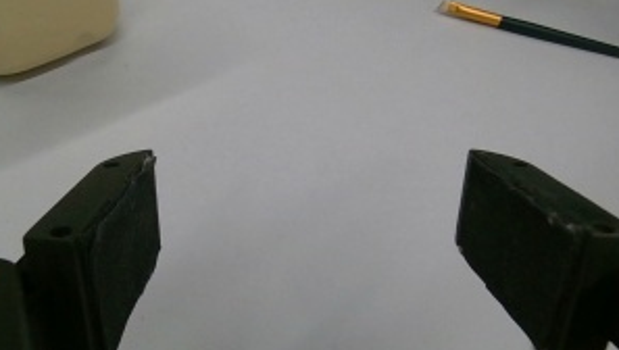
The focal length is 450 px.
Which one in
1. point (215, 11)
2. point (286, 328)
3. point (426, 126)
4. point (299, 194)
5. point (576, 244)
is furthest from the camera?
point (215, 11)

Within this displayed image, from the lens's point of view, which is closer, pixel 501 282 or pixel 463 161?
pixel 501 282

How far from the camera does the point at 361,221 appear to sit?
0.670ft

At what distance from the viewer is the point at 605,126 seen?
0.272m

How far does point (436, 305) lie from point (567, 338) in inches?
4.37

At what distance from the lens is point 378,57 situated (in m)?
0.279

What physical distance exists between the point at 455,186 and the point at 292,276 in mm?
95

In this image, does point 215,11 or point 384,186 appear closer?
point 384,186

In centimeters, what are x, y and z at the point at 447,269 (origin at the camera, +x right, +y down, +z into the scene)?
(5.8, 4.1, 19.7)

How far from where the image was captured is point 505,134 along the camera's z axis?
0.254m

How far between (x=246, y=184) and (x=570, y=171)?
0.169 metres

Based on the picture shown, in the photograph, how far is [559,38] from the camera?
31.6cm

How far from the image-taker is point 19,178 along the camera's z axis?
0.621 ft

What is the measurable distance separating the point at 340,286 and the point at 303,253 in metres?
0.021

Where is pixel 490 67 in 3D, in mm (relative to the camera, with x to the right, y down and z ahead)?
(112, -67, 290)

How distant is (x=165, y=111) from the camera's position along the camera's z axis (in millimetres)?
226

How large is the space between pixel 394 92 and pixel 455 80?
0.043 meters

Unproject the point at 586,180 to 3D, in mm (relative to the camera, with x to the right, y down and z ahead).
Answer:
(143, 3, 242)

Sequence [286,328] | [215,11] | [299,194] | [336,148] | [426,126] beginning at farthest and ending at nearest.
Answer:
[215,11], [426,126], [336,148], [299,194], [286,328]

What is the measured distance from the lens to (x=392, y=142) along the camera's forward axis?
0.237 meters

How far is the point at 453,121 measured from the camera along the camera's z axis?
25.4 centimetres

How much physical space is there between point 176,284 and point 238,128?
0.087m

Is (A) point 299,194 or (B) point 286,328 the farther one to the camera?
(A) point 299,194
